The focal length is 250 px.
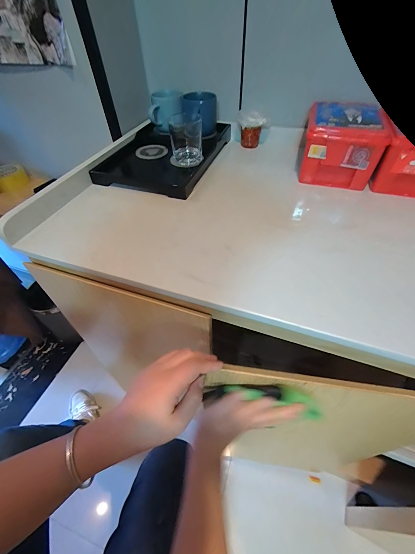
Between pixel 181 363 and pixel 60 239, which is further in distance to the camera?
pixel 60 239

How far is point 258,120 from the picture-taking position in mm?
623

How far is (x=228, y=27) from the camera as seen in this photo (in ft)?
2.730

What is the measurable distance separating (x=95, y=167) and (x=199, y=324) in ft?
1.421

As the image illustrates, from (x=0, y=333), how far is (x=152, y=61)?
1197 millimetres

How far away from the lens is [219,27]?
0.819 m

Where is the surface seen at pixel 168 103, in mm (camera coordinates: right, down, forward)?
(-102, -460, 664)

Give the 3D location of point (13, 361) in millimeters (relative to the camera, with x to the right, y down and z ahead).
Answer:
(-908, 394, 1177)

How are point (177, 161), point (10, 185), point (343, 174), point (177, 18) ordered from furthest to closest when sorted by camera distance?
point (10, 185) → point (177, 18) → point (177, 161) → point (343, 174)

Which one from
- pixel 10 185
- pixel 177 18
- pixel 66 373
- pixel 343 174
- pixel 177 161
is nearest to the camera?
pixel 343 174

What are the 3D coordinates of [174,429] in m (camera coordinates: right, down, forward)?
(-0.035, 0.162, 0.267)

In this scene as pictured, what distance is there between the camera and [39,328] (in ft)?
3.819

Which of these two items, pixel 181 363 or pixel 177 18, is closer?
pixel 181 363

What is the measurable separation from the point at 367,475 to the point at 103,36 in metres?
1.367

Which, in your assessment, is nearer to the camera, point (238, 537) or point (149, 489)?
point (149, 489)

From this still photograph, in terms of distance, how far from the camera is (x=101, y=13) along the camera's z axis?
581 mm

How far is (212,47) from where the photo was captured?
863 millimetres

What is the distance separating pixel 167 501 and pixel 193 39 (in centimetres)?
119.6

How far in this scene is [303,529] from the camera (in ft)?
2.366

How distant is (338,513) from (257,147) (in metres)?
1.067

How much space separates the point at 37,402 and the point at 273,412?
43.71 inches

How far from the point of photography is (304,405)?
0.330 meters

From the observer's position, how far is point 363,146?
0.461m
